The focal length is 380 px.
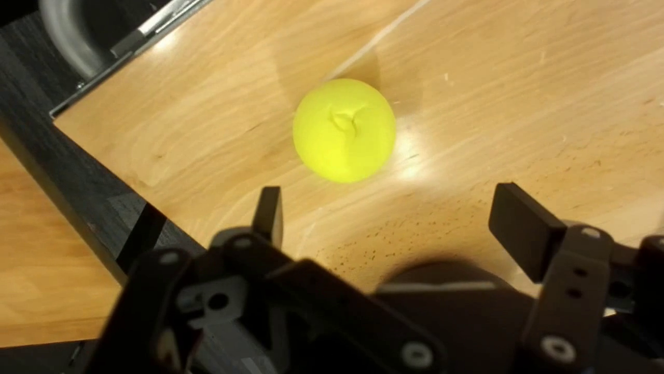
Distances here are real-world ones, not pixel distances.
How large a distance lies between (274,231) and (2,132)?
1.689 ft

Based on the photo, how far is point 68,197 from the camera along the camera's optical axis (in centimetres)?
144.0

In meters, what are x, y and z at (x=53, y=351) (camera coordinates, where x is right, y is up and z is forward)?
(-0.938, -0.561, 1.259)

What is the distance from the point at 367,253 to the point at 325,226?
0.049 m

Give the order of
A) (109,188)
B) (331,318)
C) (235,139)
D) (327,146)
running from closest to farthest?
(331,318) → (327,146) → (235,139) → (109,188)

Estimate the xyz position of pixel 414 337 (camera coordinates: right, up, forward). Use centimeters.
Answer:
(1.5, -3.0, 7.3)

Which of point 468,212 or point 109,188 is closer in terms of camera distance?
point 468,212

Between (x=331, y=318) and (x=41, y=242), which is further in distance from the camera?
(x=41, y=242)

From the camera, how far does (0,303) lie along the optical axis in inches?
25.13

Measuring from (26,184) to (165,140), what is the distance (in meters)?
0.359

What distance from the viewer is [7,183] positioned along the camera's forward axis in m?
0.486

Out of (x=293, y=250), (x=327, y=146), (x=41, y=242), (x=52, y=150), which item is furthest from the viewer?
(x=52, y=150)

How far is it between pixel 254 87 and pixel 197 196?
0.107 meters

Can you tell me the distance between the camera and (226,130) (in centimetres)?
26.0

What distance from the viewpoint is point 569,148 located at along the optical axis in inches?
10.59

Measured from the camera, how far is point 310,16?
0.215 meters

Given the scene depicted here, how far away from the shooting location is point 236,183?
289mm

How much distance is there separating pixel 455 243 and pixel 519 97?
0.452 feet

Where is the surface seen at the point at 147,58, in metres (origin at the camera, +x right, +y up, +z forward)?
(-0.115, 0.075, 0.231)

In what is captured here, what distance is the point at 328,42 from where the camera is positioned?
8.79 inches

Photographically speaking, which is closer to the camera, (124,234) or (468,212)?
(468,212)

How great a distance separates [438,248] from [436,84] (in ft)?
0.505

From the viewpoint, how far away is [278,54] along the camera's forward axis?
0.749 feet
